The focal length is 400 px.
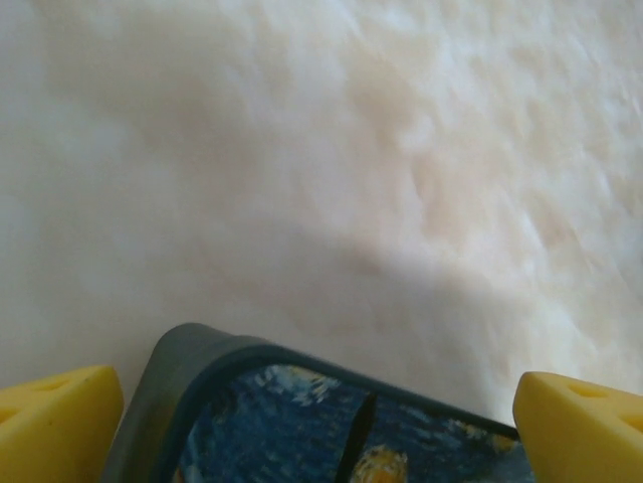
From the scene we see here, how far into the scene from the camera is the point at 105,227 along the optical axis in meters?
0.12

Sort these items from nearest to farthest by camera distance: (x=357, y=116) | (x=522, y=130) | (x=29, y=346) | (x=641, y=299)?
(x=29, y=346) → (x=357, y=116) → (x=522, y=130) → (x=641, y=299)

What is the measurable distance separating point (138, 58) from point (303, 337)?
11.5 cm

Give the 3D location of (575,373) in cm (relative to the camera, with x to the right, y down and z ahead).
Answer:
(15.0, 7.4, 22.6)

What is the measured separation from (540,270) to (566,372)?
2.39 inches

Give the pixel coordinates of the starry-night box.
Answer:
[251,428]

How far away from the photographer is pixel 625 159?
0.893 ft

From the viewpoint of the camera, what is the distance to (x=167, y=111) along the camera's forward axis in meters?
0.14

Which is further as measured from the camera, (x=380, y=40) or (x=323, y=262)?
(x=380, y=40)

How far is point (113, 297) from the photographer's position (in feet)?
0.41

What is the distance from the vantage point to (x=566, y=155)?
241 mm

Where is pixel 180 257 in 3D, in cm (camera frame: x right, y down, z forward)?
(-4.6, 0.4, 13.4)

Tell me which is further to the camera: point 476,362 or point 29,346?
point 476,362

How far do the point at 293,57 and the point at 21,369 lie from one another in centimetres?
14.4

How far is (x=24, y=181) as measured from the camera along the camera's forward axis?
11.6cm

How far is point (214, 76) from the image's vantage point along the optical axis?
0.14m

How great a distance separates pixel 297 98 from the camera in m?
0.16

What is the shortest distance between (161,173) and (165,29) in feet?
0.17
